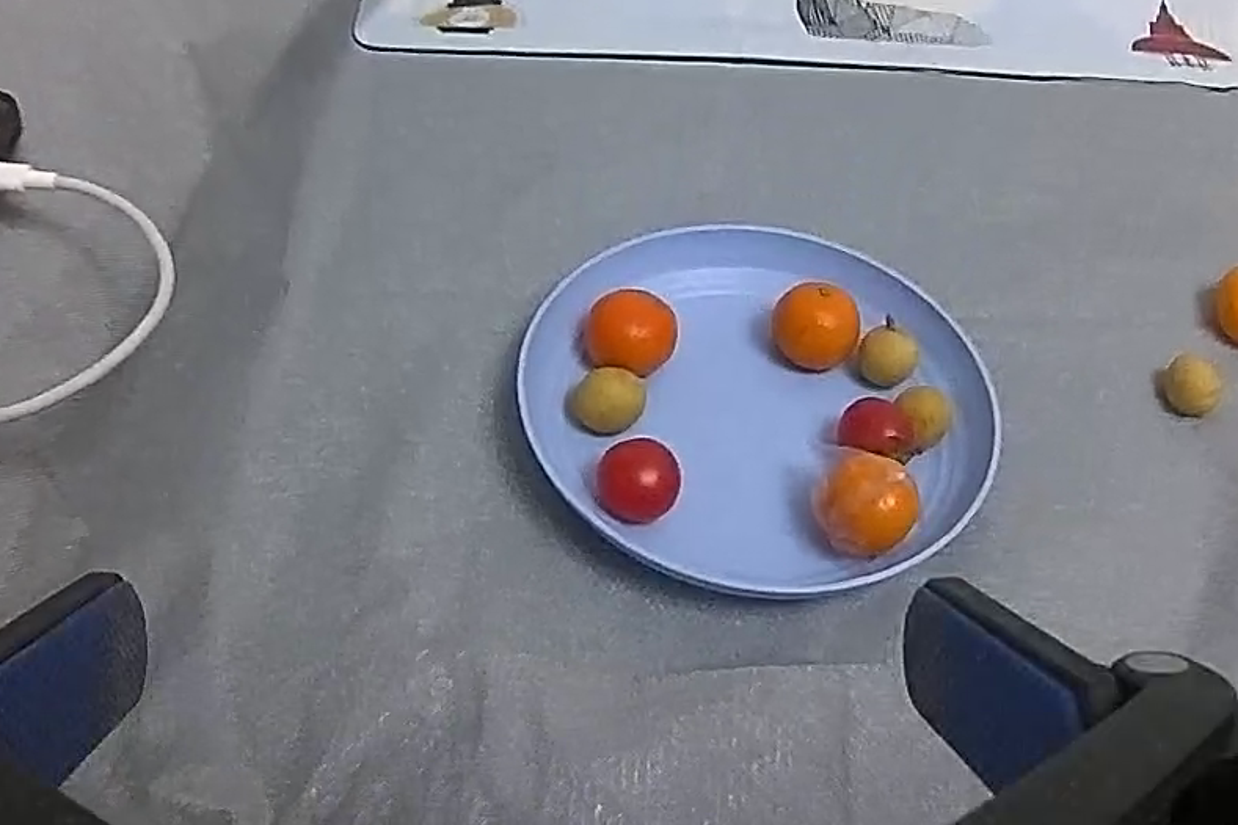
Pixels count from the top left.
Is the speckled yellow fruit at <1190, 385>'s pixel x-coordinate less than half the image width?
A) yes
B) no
B
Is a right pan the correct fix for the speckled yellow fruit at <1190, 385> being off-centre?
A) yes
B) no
A
